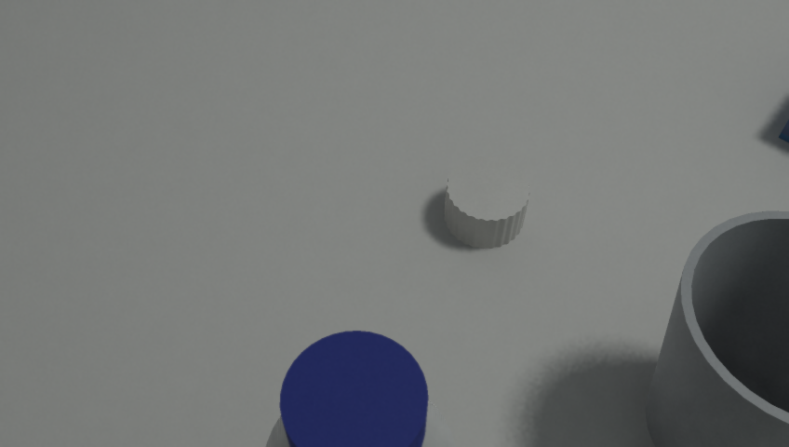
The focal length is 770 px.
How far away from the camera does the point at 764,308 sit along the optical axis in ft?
0.884

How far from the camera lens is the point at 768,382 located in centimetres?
28.7

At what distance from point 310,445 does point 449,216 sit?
0.191 m

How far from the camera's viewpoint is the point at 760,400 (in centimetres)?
20.5

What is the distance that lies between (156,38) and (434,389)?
0.805 feet

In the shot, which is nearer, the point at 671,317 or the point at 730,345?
the point at 671,317

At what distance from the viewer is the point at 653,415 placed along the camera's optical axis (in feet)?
0.896

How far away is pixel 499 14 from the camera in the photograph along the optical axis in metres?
0.425

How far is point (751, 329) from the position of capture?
0.912ft

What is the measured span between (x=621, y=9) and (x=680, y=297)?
0.820 ft

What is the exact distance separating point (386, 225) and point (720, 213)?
0.487 ft

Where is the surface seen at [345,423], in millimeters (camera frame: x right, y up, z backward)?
(-10, -39, -153)

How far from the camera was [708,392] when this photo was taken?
220 millimetres

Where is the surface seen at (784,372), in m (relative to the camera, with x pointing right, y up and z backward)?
(0.140, -0.054, -0.279)

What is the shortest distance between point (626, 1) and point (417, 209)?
18.9cm

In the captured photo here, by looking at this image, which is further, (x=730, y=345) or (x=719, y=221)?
(x=719, y=221)

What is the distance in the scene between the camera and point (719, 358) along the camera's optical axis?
0.961 ft

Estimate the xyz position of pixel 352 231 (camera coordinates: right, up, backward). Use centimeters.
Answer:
(-1.8, -0.3, -33.8)

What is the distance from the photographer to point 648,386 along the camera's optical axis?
295 millimetres

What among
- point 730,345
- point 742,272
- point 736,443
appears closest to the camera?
point 736,443

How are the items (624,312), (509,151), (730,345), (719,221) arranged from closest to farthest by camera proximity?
(730,345) < (624,312) < (719,221) < (509,151)

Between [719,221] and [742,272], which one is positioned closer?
[742,272]

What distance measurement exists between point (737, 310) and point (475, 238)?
0.105 metres
